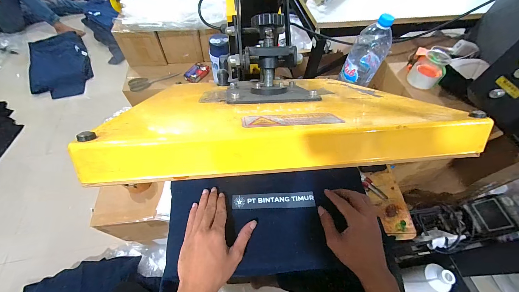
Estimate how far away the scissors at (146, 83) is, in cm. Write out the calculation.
Edge pixels: (129, 86), (182, 73)
True size parallel to the image plane ≈ 21.6 cm
Size in pixels = sqrt((182 - 129)^2 + (86 - 73)^2) = 55 px
Focal length ≈ 220 px
Distance = focal length * true size / size in pixels = 220 * 21.6 / 55 = 86.4 cm
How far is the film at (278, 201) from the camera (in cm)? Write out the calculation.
Edge pixels: (231, 203), (314, 199)
True size parallel to the image plane ≈ 16.7 cm
Size in pixels = sqrt((314 - 231)^2 + (203 - 199)^2) = 83 px
Distance = focal length * true size / size in pixels = 220 * 16.7 / 83 = 44.3 cm
